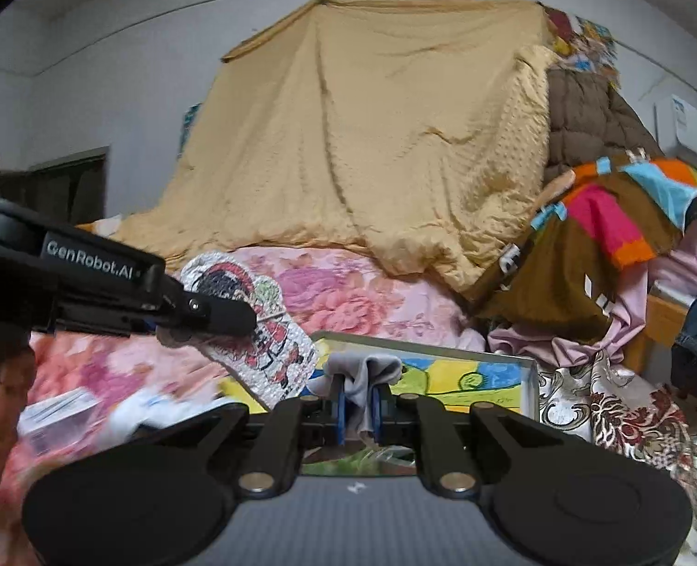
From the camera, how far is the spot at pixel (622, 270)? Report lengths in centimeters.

35.8

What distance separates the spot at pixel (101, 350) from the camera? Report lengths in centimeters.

37.8

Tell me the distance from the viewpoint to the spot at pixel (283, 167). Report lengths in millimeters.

897

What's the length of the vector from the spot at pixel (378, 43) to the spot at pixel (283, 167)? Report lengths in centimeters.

60.9

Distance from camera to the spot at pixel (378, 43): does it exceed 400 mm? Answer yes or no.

yes

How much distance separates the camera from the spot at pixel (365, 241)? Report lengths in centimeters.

73.0

